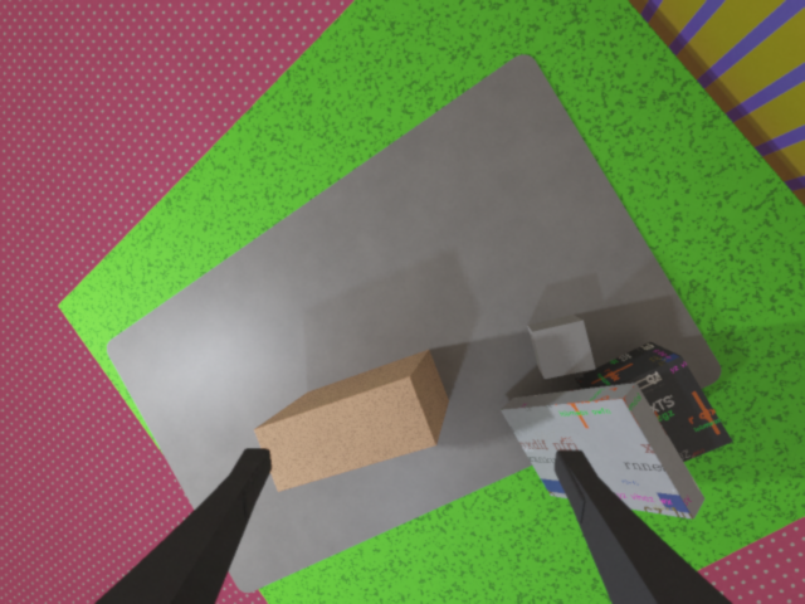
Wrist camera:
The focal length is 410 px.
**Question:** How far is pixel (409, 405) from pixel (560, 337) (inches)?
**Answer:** 7 inches

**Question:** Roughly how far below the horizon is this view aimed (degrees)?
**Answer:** 77 degrees

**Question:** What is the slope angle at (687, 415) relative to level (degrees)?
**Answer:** 0 degrees

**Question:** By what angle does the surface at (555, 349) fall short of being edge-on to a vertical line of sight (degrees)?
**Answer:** 90 degrees

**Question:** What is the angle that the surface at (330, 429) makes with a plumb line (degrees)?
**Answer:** 90 degrees

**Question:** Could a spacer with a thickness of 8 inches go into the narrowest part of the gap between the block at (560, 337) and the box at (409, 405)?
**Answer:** nope

